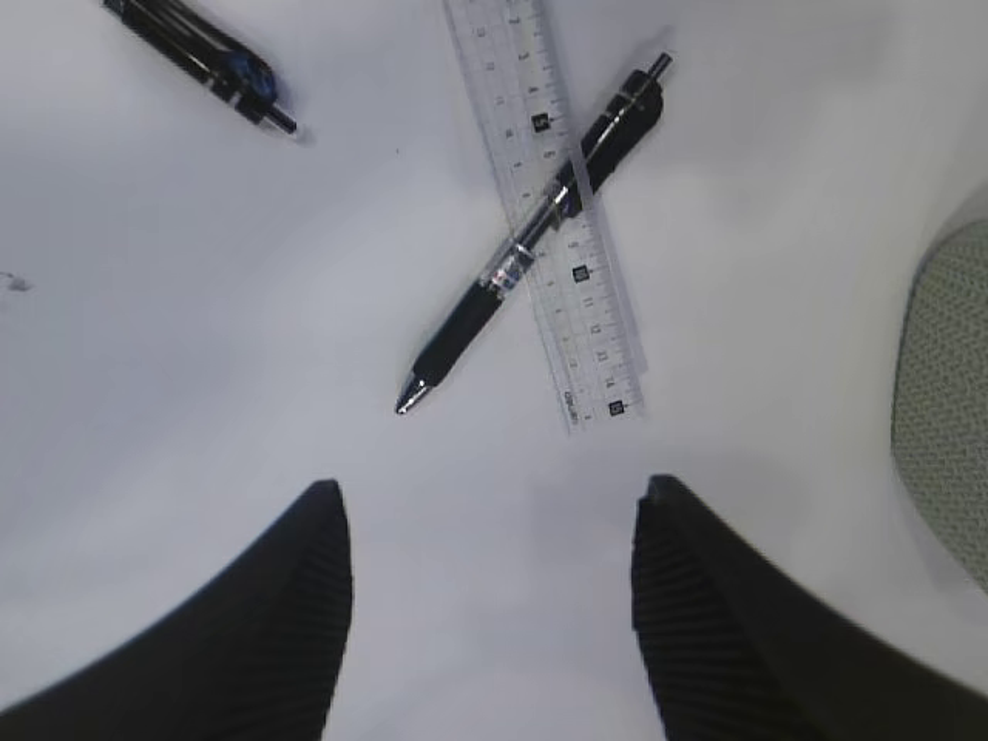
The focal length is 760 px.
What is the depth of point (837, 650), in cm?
7.3
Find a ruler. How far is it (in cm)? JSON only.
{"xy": [502, 37], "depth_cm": 23.4}
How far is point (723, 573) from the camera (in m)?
0.088
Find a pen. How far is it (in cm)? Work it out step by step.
Position in the image: (213, 57)
Edge pixels: (192, 76), (225, 33)
Span in pixels = √((225 − 192)² + (76 − 33)²) = 54 px
Physical span ≈ 1.5 cm
Depth = focal length × physical span / span in pixels = 760 × 1.5 / 54 = 21.1 cm
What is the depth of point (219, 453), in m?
0.263
